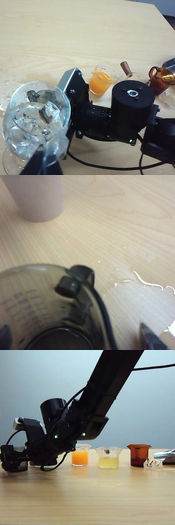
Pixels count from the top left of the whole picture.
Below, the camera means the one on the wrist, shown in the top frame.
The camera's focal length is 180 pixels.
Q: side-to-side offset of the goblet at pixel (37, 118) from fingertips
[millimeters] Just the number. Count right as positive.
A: -19
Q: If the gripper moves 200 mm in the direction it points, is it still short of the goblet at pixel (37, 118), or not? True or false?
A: false
